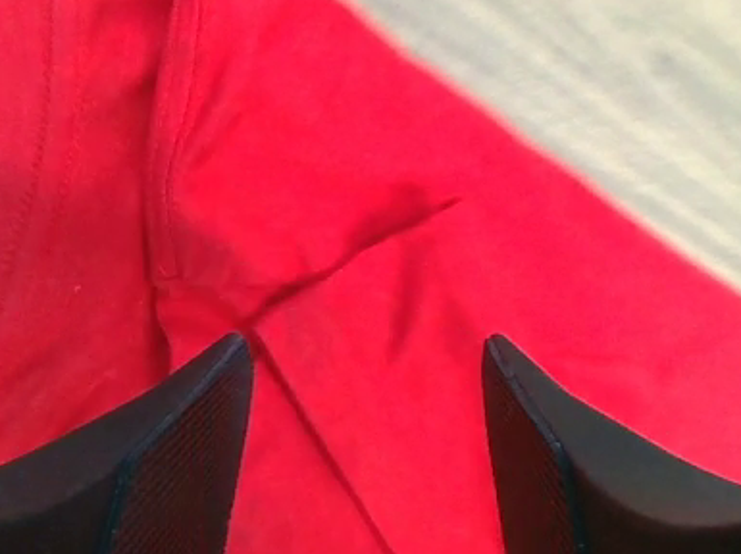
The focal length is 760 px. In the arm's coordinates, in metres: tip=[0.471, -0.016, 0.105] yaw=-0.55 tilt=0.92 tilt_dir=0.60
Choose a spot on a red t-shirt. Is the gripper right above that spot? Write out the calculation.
Red t-shirt: at (206, 154)
Going straight down, the gripper lands at: (243, 308)
Gap right in the picture ≈ -0.010 m
Gap up in the picture ≈ 0.044 m
Picture right, in the arm's axes = (cos(yaw), sin(yaw)) = (cos(-0.55), sin(-0.55)) = (0.853, -0.523)
Picture up, in the arm's axes = (-sin(yaw), cos(yaw)) = (0.523, 0.853)
Move = gap right × picture right + gap up × picture up = -0.010 × (0.853, -0.523) + 0.044 × (0.523, 0.853) = (0.014, 0.043) m
Goal = tip + move = (0.471, -0.016) + (0.014, 0.043) = (0.485, 0.027) m
Distance to move = √(0.014² + 0.043²) = 0.045 m
Lined up (within 0.02 m)? 0.045 ≥ 0.02, so no
